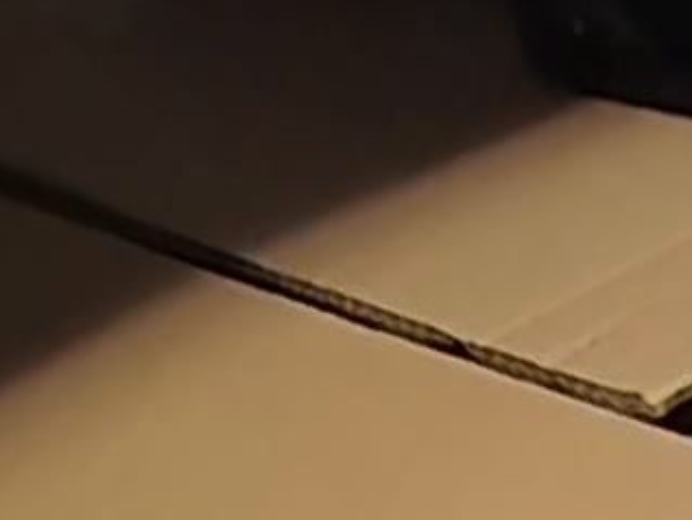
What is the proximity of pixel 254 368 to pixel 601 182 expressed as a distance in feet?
0.601

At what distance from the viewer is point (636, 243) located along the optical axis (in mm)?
589

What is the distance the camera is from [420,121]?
0.722 meters

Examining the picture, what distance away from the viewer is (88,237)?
24.05 inches

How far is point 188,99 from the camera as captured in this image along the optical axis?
80.8cm

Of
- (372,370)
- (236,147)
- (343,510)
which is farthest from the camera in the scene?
(236,147)

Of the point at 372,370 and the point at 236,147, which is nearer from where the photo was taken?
the point at 372,370

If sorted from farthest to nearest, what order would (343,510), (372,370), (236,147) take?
(236,147) → (372,370) → (343,510)

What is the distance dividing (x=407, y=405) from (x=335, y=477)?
3.3 centimetres

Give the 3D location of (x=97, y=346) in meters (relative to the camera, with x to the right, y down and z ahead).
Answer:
(-0.076, 0.026, 0.549)

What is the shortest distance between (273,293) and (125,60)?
12.87 inches

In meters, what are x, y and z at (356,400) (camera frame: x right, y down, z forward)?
(0.003, 0.039, 0.489)

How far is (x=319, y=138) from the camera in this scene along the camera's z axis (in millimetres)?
752

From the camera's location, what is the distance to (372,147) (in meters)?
0.734

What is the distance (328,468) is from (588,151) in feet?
0.792

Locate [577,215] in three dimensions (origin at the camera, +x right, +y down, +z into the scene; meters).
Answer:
(0.083, -0.016, 0.615)

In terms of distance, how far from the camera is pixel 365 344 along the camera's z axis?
514 millimetres

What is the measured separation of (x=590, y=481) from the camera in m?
0.435

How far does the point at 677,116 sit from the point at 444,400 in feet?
0.788

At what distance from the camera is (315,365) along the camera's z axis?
50.8 centimetres

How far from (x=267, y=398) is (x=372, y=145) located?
254mm
